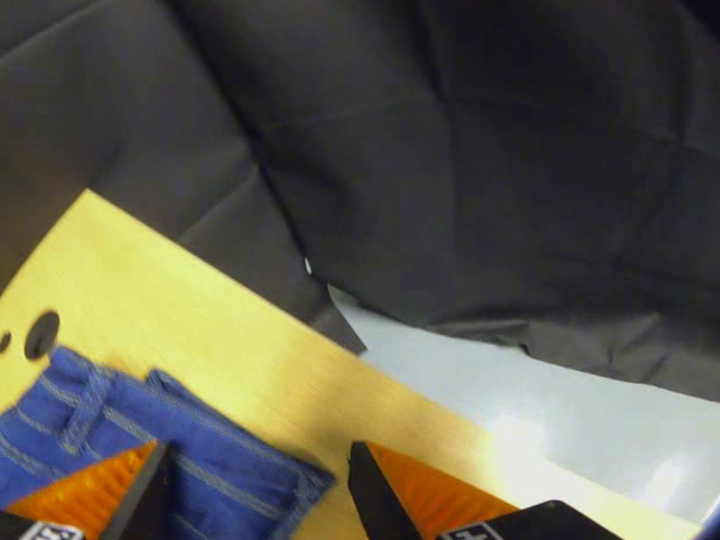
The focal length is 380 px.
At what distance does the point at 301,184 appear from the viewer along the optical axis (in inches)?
20.27

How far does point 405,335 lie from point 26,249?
0.806m

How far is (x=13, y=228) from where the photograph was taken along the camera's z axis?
26.6cm

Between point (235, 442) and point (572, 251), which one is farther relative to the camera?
point (572, 251)

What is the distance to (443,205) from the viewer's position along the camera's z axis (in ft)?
1.592

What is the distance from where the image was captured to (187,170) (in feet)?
1.409

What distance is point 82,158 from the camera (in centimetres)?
30.8

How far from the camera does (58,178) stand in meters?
0.294

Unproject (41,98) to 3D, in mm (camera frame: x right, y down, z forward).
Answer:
(-293, -208, 231)

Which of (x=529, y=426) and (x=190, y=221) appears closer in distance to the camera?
(x=190, y=221)

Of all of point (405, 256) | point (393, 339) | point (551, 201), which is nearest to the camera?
point (551, 201)

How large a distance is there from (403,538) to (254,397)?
0.110 meters

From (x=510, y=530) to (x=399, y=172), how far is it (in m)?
0.446

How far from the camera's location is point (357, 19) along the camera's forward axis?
31.2 cm

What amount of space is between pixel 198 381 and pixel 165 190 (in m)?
0.347

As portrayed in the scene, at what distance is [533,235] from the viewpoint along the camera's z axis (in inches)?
18.41

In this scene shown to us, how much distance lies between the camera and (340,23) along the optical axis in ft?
1.039

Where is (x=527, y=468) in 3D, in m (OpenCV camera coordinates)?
(0.077, 0.088, 0.125)

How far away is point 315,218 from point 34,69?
448 mm

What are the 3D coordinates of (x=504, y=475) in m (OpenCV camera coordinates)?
(0.066, 0.090, 0.124)

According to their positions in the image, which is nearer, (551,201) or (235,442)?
(235,442)

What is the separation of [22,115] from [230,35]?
24.8 centimetres

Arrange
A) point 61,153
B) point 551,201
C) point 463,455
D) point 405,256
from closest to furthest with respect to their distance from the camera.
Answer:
point 463,455 < point 61,153 < point 551,201 < point 405,256
